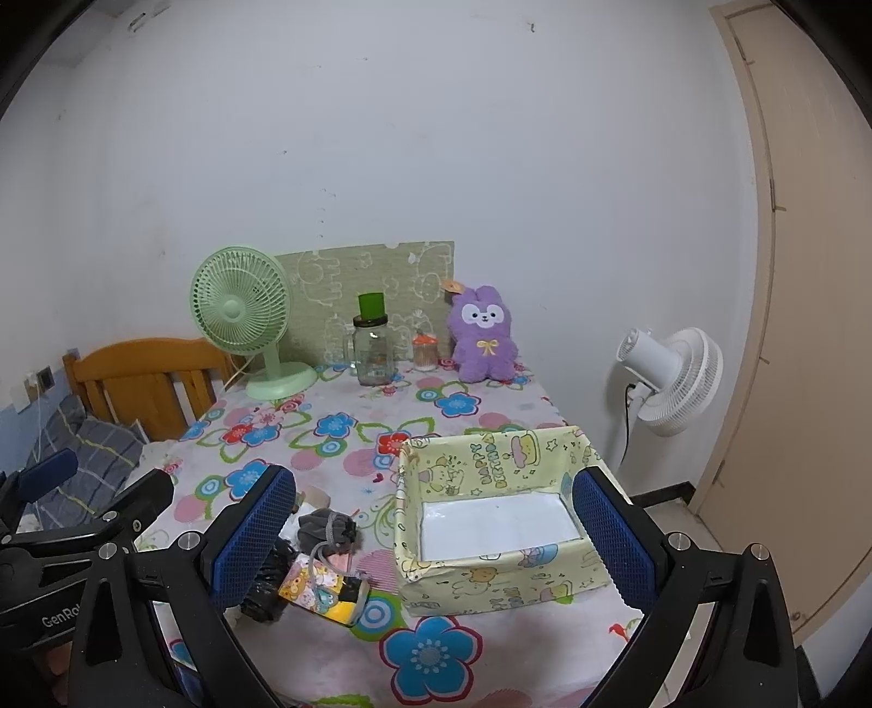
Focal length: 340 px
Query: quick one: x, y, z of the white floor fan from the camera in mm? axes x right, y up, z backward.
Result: [578, 8, -634]
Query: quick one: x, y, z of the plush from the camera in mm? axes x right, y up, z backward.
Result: [96, 108, -685]
